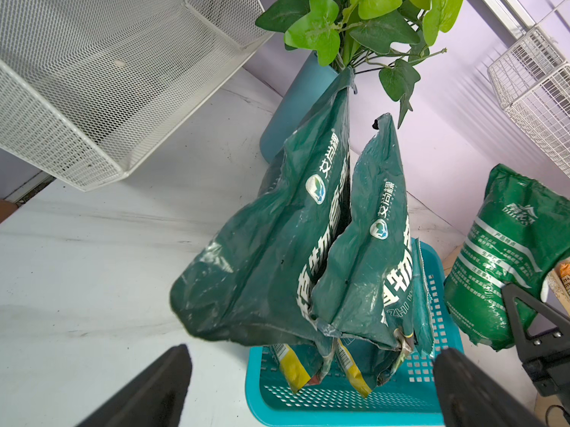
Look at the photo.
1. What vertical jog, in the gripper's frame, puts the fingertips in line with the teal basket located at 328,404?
down: 21.3 cm
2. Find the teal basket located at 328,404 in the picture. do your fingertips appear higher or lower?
higher
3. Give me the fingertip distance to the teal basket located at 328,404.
23.7 cm
